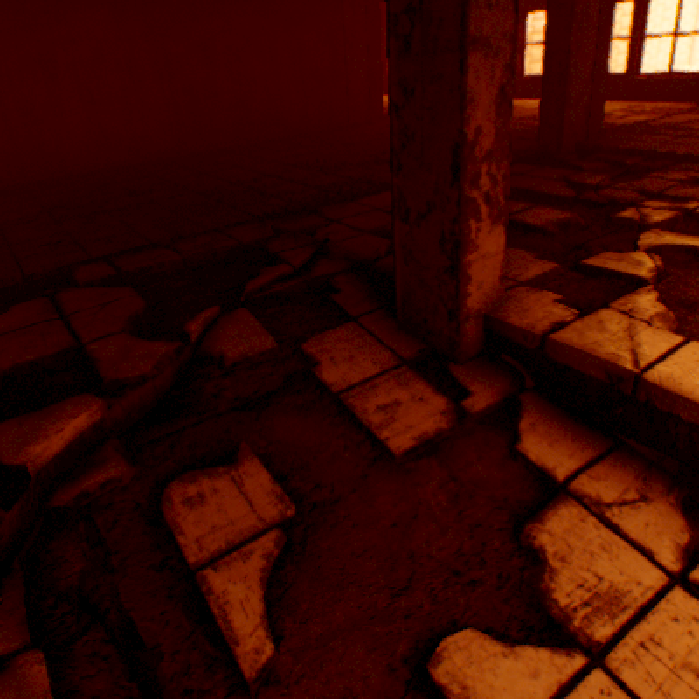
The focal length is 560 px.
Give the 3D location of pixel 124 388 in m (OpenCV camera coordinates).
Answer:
(-1.27, 0.20, 3.10)

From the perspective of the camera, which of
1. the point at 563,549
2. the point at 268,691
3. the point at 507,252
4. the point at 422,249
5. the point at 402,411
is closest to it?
the point at 268,691

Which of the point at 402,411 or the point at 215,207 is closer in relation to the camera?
the point at 402,411

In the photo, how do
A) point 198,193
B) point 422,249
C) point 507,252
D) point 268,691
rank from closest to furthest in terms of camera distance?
1. point 268,691
2. point 422,249
3. point 507,252
4. point 198,193

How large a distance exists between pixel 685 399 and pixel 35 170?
905 centimetres

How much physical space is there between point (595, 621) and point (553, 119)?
7.09 metres

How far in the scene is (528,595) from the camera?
2.49 m

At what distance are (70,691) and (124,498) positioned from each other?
848mm

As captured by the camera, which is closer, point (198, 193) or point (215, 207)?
point (215, 207)

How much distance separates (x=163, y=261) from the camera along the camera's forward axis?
4696 mm

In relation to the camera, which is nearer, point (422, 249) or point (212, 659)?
point (212, 659)

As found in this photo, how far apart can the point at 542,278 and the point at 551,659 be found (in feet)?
8.23

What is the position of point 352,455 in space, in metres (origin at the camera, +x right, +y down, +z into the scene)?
(0.00, 0.53, 3.04)

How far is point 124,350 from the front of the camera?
3332mm

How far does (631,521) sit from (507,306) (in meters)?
1.37

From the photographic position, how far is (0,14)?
718 cm

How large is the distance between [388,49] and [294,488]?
97.1 inches

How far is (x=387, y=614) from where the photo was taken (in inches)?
94.5

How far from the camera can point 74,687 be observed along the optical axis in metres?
2.05

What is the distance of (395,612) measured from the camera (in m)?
2.41

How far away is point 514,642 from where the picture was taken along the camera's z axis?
230 centimetres

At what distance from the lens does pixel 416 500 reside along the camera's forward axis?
112 inches

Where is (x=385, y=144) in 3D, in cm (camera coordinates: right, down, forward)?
(58, -346, 902)
